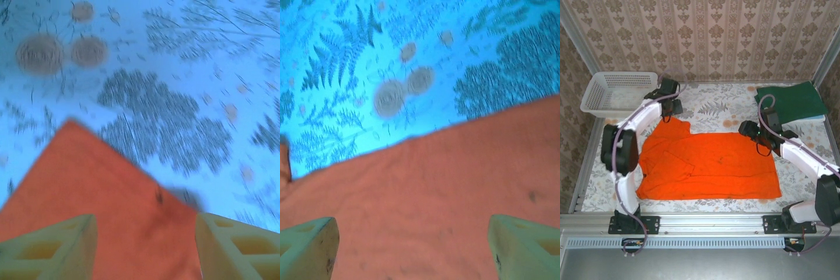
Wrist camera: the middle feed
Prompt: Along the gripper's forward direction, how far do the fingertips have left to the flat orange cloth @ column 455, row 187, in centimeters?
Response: 10.0 cm.

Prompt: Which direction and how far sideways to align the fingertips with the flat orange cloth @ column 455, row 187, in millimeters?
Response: Right: 41 mm.

